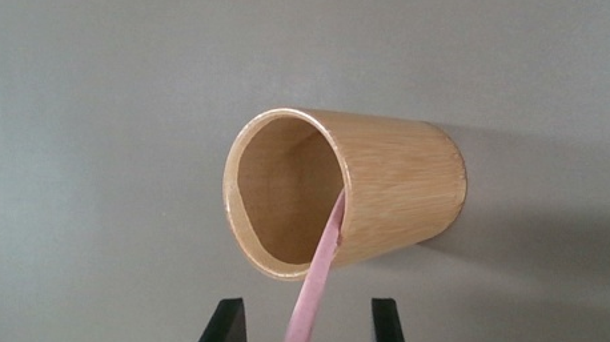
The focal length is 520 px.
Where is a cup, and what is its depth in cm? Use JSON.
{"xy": [293, 159], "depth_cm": 31.0}
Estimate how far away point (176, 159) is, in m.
0.49
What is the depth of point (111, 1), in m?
0.55
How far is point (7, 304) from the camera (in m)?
0.68
